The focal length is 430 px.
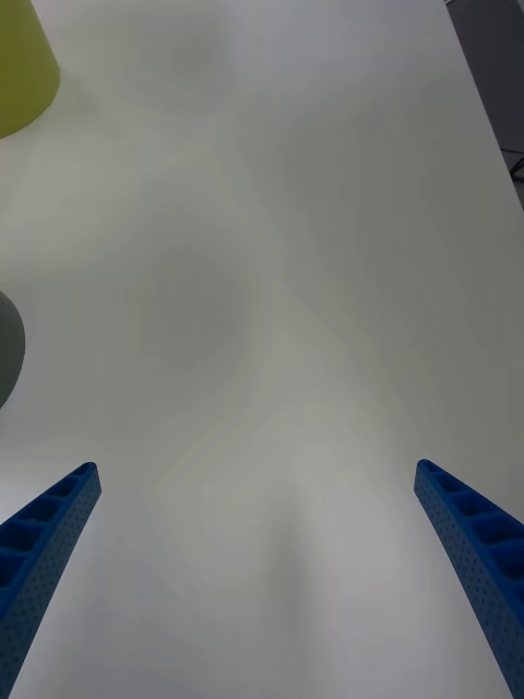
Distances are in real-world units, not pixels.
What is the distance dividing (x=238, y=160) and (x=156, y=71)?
0.164 meters

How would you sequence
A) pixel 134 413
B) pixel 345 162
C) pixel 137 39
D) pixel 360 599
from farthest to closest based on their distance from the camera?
pixel 137 39, pixel 345 162, pixel 134 413, pixel 360 599

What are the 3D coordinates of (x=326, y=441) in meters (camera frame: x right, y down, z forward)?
(0.048, 0.065, 0.312)

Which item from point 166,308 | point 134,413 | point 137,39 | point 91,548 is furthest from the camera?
point 137,39

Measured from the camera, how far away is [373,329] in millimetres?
342

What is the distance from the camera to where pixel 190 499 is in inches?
11.94

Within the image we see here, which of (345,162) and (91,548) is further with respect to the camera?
(345,162)

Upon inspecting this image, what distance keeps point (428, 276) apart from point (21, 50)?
437mm

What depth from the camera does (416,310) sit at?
13.60 inches

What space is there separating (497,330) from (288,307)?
0.165 metres

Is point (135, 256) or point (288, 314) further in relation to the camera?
point (135, 256)

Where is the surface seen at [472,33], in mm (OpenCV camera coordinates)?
(810, -1219, 1628)

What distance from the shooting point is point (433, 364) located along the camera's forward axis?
329mm

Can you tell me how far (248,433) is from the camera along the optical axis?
0.318m

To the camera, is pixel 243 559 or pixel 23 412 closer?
pixel 243 559

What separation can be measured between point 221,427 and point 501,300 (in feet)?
0.807

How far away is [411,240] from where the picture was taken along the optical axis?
1.213 ft

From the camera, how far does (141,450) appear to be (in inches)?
12.52

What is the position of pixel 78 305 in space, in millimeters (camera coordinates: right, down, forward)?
(-157, -40, 367)

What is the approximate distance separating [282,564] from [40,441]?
200 millimetres

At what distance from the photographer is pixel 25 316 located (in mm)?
367

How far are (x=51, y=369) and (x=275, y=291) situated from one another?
0.636ft

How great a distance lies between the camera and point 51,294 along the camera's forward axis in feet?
1.225
